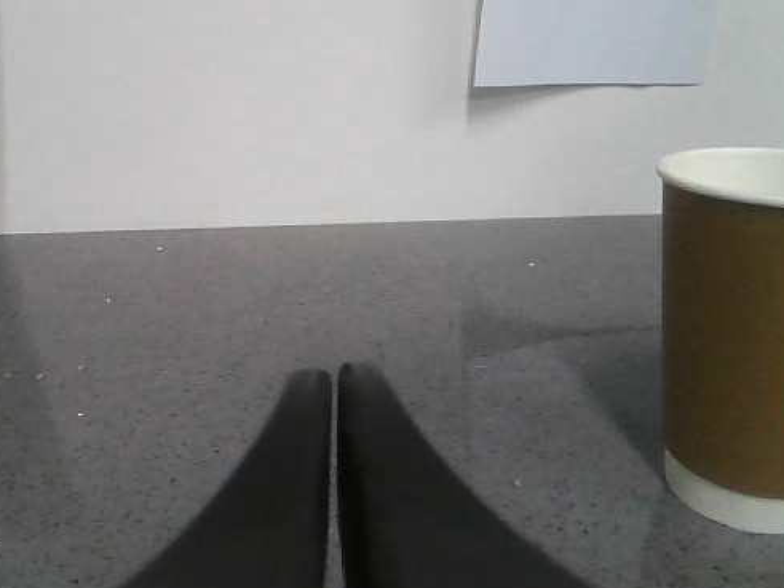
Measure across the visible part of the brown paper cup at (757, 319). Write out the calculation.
Physical size ≈ 14.6 cm
Endpoints: (757, 149), (757, 531)
Apparent size = 531 − 149 = 382 px
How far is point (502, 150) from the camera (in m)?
0.659
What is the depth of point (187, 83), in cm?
61.4
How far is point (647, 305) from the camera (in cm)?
49.5
